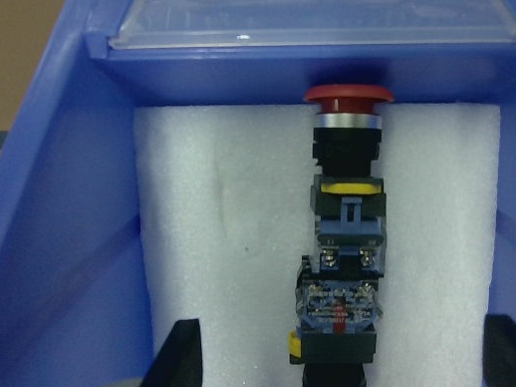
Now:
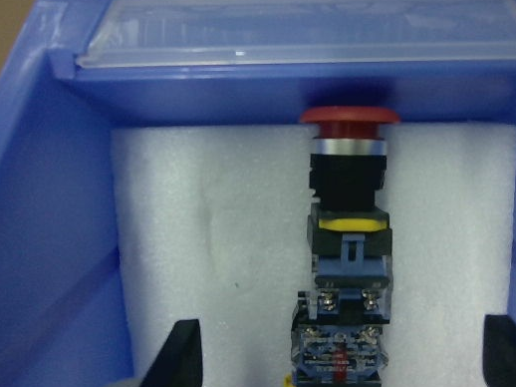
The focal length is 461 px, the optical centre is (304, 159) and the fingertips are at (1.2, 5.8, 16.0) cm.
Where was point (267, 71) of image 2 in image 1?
[276, 52]
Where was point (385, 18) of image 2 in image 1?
[381, 6]
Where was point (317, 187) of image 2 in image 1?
[319, 156]
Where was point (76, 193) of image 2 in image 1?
[105, 163]
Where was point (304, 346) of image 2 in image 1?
[307, 300]
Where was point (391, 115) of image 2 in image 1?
[386, 92]
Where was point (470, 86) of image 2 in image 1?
[456, 67]
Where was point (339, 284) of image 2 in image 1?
[339, 242]
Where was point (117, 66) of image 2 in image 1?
[144, 47]
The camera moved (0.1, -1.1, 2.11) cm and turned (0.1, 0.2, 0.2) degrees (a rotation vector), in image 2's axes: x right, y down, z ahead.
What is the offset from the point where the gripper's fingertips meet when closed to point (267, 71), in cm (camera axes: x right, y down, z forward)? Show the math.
Match in image 1: (276, 52)
Lens distortion: small
With the camera's turn undone = (276, 52) rotated by (-0.1, -0.2, -0.2) degrees = (274, 53)
Parallax in y = 53 - 71 = -18 px
Pixels from centre = 53 - 159 = -106 px
Depth = (focal length · move down - pixels from centre · move ahead) / parallax = (461 · (-1.1) - (-106) · 2.11) / (-18) = (-507.1 - (-223.66)) / (-18) = -283.44 / (-18) = 15.7 cm
Right of the camera = (x - centre x) · depth / focal length = (267 - 304) · 15.7 / 461 = -1.3 cm
Down from the camera = (y - centre y) · depth / focal length = (71 - 159) · 15.7 / 461 = -3.0 cm
From the fingertips = (right, down, depth) - fingertips = (-1.3, -3.0, 15.7) - (1.2, 5.8, 16.0) = (-2.5, -8.8, -0.3) cm
Between the fingers? no
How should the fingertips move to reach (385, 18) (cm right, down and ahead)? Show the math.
Match in image 1: (381, 6)
Lens distortion: small
With the camera's turn undone = (381, 6) rotated by (-0.1, -0.2, -0.2) degrees = (379, 7)
Parallax in y = 7 - 18 = -11 px
Pixels from centre = 7 - 159 = -152 px
Depth = (focal length · move down - pixels from centre · move ahead) / parallax = (461 · (-1.1) - (-152) · 2.11) / (-11) = (-507.1 - (-320.72)) / (-11) = -186.38 / (-11) = 16.9 cm
Right of the camera = (x - centre x) · depth / focal length = (385 - 304) · 16.9 / 461 = 3.0 cm
Down from the camera = (y - centre y) · depth / focal length = (18 - 159) · 16.9 / 461 = -5.2 cm
From the fingertips = (right, down, depth) - fingertips = (3.0, -5.2, 16.9) - (1.2, 5.8, 16.0) = (1.8, -11.0, 0.9) cm
Between the fingers? no
